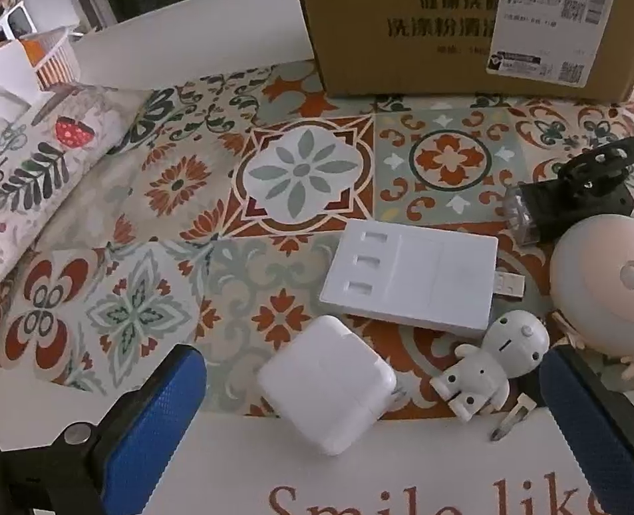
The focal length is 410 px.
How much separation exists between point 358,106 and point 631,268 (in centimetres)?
21.2

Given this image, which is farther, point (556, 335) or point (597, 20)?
point (597, 20)

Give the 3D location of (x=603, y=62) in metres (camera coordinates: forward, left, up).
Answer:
(0.202, -0.188, 0.130)

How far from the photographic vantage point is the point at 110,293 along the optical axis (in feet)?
0.781

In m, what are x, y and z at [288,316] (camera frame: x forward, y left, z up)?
(0.201, 0.014, -0.029)

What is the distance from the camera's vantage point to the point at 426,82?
0.258 meters

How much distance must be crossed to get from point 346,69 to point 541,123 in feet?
0.458

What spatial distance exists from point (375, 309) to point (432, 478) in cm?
7.7

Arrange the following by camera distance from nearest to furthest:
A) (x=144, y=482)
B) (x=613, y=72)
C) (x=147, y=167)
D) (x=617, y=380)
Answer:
(x=144, y=482) < (x=617, y=380) < (x=613, y=72) < (x=147, y=167)

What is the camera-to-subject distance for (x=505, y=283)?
165 millimetres

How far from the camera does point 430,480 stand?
14.5cm

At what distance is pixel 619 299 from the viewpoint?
0.132m

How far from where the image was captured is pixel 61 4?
1256 millimetres

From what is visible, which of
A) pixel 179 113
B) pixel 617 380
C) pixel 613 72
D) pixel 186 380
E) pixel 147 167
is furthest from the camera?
pixel 179 113

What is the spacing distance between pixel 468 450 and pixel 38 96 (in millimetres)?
403

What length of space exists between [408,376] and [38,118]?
0.342 metres

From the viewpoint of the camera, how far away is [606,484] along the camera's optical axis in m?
0.061

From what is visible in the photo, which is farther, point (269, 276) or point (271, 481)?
point (269, 276)

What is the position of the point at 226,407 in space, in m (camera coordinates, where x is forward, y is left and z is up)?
(0.183, 0.044, -0.071)

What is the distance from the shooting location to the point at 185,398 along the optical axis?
0.346 feet

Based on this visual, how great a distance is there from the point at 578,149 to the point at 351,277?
0.555 ft

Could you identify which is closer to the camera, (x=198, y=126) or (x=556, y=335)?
(x=556, y=335)

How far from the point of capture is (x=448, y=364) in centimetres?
16.9
